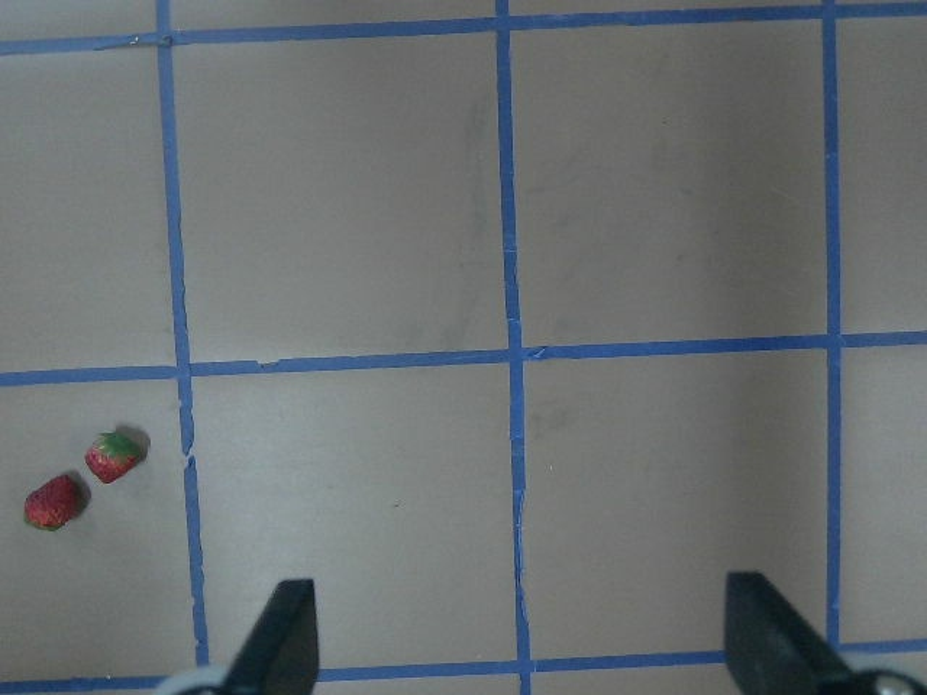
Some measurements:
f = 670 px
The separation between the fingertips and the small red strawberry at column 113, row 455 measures 40.3 centimetres.
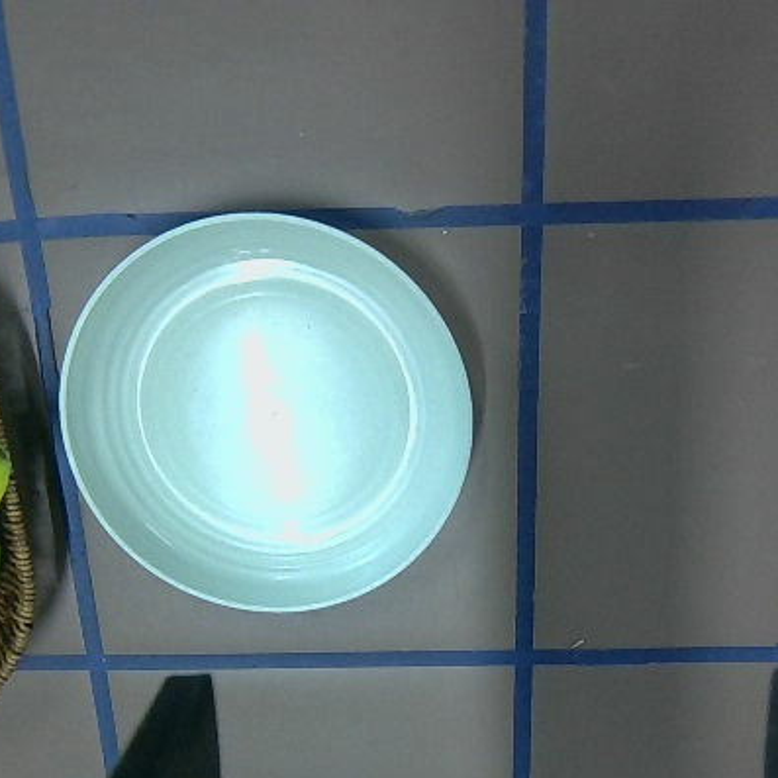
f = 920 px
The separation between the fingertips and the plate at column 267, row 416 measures 31.4 centimetres.
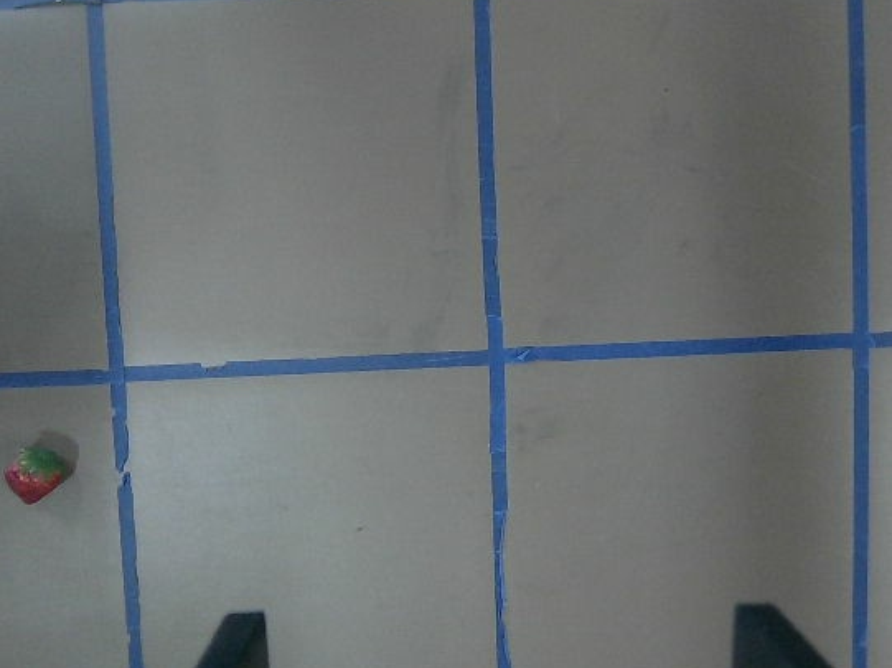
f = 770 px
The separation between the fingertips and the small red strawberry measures 40.0 centimetres.
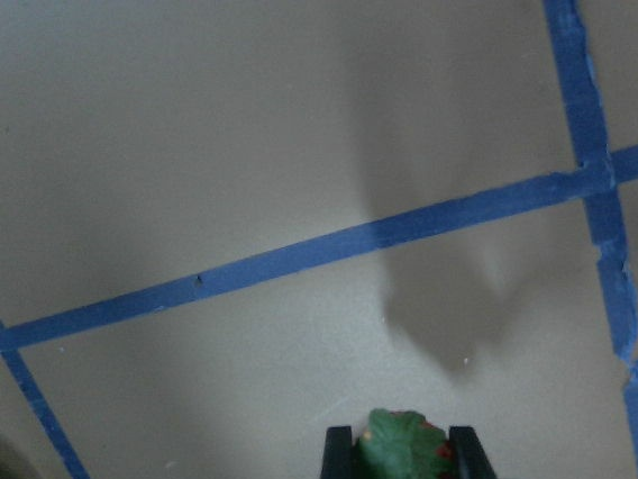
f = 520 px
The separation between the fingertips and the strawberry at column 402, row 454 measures 2.5 centimetres.
